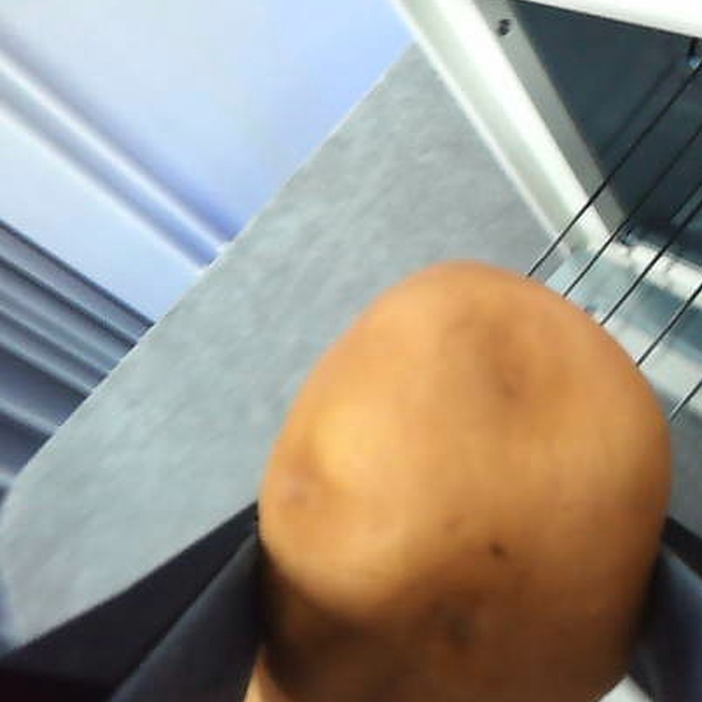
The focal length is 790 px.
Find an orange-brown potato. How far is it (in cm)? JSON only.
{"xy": [465, 491], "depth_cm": 9.5}
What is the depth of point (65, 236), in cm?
114.3
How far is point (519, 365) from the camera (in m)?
0.102
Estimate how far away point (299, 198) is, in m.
0.596
